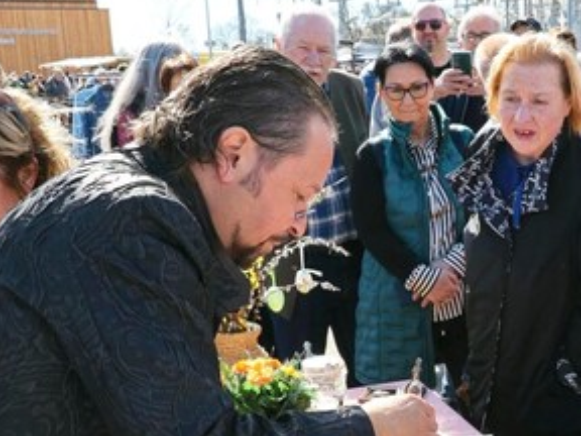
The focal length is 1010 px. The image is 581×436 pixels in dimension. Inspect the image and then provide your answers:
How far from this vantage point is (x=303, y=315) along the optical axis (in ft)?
15.1

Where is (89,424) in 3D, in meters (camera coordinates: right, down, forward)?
(-0.27, 0.28, 1.41)

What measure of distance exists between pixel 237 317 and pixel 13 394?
6.78 ft

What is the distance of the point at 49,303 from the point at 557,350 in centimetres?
204

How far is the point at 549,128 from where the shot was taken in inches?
121

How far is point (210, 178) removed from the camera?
4.90ft

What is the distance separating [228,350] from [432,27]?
3356mm

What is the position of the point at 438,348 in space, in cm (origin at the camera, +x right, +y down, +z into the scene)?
(62, 55, 422)

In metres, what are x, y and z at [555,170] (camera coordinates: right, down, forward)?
(0.81, -0.15, 3.07)

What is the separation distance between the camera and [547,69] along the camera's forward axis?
3.09 meters

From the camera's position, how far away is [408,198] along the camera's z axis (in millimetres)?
3991

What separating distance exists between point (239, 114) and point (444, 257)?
256 cm

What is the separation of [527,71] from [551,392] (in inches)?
39.0

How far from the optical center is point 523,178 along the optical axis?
3.15 meters

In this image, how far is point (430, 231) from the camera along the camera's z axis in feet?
13.0

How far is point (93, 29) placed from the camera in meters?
53.7

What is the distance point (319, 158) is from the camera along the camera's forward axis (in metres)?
1.48

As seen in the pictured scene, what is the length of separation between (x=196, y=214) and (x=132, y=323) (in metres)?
0.22
